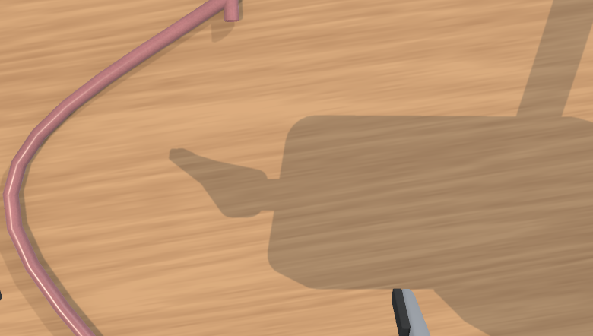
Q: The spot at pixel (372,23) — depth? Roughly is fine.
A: approx. 247 mm
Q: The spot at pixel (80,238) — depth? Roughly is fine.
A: approx. 252 mm
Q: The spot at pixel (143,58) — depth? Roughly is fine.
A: approx. 241 mm
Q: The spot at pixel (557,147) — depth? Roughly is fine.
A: approx. 255 mm
